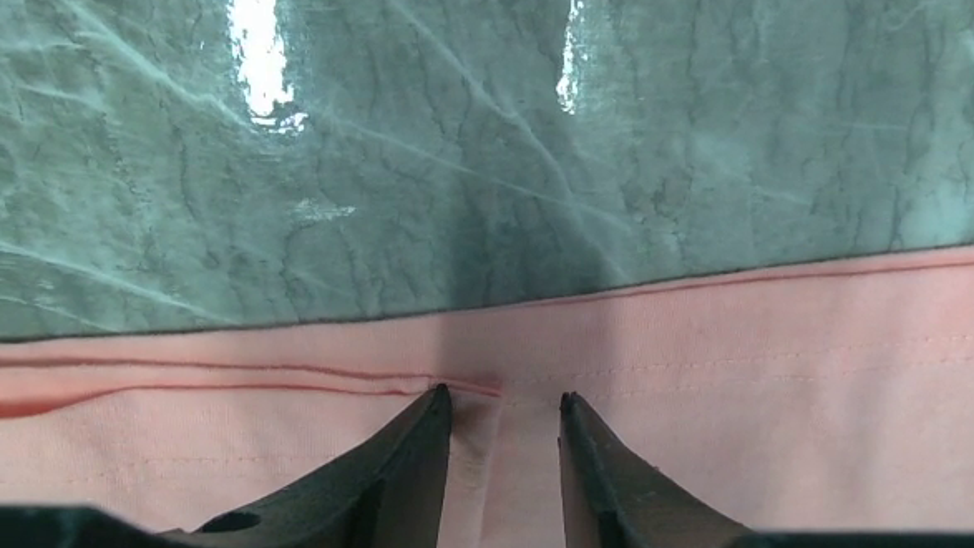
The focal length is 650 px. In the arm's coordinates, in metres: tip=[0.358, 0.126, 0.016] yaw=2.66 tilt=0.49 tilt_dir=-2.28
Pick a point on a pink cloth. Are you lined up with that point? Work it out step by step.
Pink cloth: pixel (857, 394)
Where the gripper would land: (501, 393)
Gap right in the image ≈ 0.088 m
Gap up in the image ≈ -0.002 m
Image right, in the arm's axes = (cos(yaw), sin(yaw)) = (cos(2.66), sin(2.66)) = (-0.886, 0.463)
Image up, in the arm's axes = (-sin(yaw), cos(yaw)) = (-0.463, -0.886)
Move = gap right × image right + gap up × image up = 0.088 × (-0.886, 0.463) + (-0.002) × (-0.463, -0.886) = (-0.077, 0.043) m
Target = tip + move = (0.358, 0.126) + (-0.077, 0.043) = (0.281, 0.169) m
Distance to move = √((-0.077)² + 0.043²) = 0.088 m
Lined up (within 0.02 m)? 0.088 ≥ 0.02, so no
